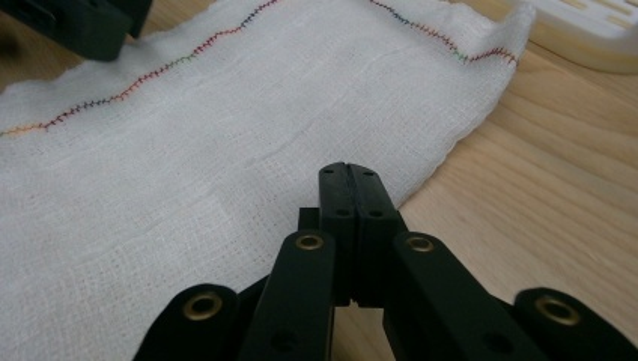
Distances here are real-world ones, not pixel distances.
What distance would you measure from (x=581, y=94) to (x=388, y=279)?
129mm

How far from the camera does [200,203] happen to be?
3.97 inches

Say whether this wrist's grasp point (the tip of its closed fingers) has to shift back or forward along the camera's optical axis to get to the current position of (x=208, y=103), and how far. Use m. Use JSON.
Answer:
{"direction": "forward", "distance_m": 0.026}

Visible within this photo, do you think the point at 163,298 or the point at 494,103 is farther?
the point at 494,103

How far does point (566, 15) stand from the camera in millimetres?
142

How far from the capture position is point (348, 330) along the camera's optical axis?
9.6 centimetres

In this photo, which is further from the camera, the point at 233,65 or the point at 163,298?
the point at 233,65

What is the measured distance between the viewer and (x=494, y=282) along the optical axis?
101mm

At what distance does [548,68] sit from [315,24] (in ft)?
0.355

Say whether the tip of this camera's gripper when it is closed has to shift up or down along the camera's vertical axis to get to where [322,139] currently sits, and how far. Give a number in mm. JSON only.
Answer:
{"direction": "up", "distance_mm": 21}

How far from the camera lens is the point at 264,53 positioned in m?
0.152

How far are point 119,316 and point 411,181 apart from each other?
0.325 ft

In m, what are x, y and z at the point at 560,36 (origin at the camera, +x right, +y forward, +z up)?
(0.107, 0.144, 0.064)

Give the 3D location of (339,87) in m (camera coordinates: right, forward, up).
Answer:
(0.009, 0.138, 0.039)

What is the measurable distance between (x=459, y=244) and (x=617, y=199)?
6.0 cm

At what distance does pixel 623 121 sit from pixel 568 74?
29 millimetres

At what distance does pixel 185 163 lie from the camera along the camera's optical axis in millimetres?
123

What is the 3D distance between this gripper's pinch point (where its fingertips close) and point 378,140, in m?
0.023

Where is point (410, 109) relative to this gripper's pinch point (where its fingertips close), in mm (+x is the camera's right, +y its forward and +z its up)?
(28, 18, 35)

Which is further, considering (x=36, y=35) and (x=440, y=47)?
(x=36, y=35)

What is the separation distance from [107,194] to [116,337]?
51 mm

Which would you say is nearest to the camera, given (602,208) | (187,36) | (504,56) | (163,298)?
(163,298)

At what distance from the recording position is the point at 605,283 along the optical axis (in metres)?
0.100

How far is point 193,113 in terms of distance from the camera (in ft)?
0.443

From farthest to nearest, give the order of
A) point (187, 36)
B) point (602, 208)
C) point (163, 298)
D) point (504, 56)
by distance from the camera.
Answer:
point (187, 36), point (504, 56), point (602, 208), point (163, 298)

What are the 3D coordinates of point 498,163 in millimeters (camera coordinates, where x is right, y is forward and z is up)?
(68, 122, 6)

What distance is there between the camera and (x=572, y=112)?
13.3 cm
